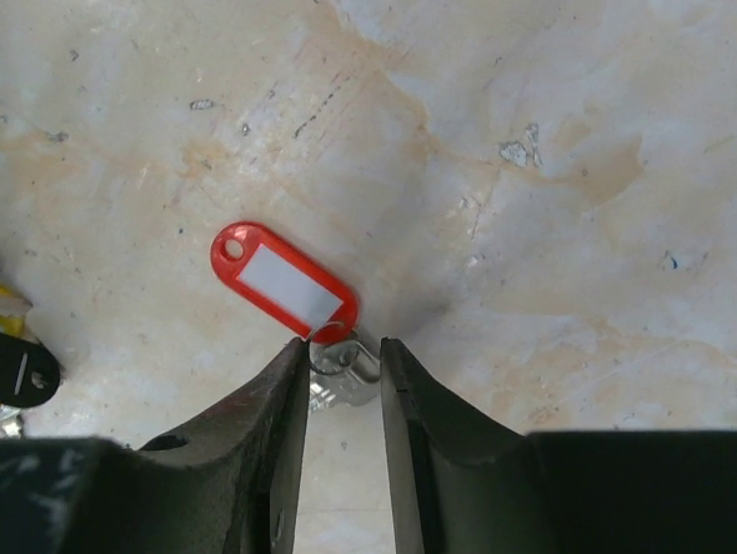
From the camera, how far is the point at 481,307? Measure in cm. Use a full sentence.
The z-distance from the camera to the point at 481,307 is 15.0 cm.
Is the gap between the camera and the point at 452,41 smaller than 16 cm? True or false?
True.
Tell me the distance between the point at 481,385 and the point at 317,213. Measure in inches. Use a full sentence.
A straight line from the point at 481,385 to the point at 317,213 would be 3.0 in long.
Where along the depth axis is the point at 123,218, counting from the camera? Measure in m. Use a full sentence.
Along the camera's viewing axis, the point at 123,218 is 0.142 m out.
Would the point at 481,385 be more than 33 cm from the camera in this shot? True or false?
False.
